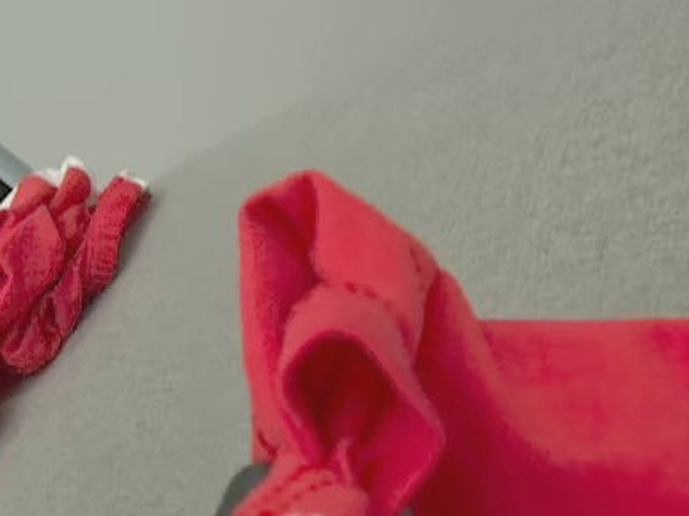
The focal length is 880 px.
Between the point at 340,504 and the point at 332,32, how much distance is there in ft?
2.693

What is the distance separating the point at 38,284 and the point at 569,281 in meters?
0.317

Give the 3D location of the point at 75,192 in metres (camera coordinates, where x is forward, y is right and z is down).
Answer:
(0.536, -0.165, -0.040)

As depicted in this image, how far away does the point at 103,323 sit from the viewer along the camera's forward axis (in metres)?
0.470

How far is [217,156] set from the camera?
1.756 feet

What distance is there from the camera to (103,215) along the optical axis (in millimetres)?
519

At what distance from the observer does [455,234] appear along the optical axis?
0.981 ft

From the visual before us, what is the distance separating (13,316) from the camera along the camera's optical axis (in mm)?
469

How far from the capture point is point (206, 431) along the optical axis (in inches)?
12.73

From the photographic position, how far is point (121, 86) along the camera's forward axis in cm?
99.7

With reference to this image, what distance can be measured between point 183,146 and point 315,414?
985mm

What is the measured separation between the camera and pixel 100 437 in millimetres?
386

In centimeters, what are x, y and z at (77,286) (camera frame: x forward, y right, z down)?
(48.6, -15.1, 1.6)

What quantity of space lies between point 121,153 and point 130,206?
0.573m

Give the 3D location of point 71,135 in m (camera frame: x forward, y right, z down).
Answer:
(1.083, -0.334, -0.148)

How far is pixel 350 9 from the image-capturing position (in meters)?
0.838

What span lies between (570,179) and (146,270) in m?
0.269
